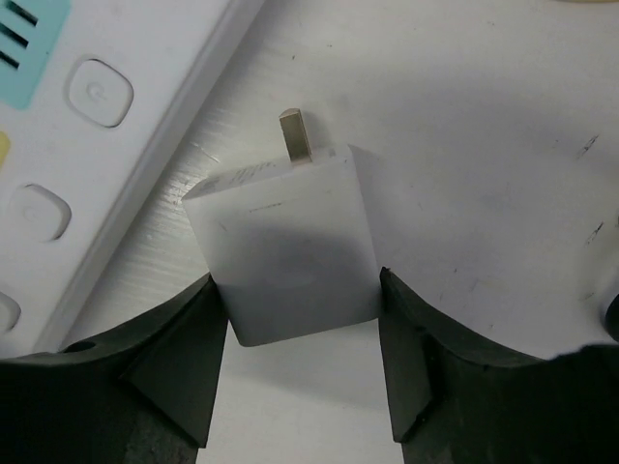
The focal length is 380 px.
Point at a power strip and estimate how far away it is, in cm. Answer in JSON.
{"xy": [106, 79], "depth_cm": 9.9}
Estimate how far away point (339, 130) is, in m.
0.134
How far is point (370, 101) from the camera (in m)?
0.131
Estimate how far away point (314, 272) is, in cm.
12.2
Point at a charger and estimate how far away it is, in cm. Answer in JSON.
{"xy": [280, 226], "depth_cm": 11.7}
